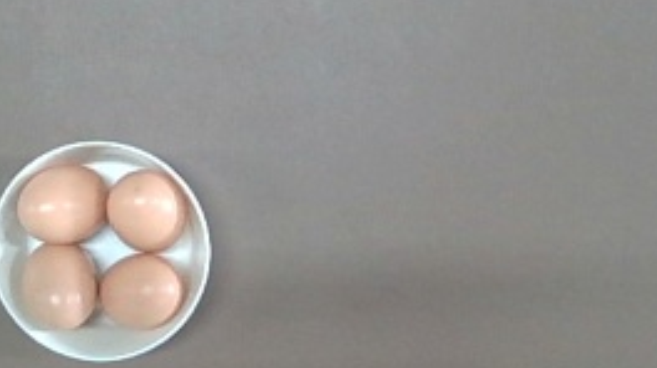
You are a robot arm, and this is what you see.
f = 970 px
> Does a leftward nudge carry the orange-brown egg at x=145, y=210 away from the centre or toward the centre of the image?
Away from the centre.
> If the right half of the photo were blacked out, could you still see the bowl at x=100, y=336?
Yes.
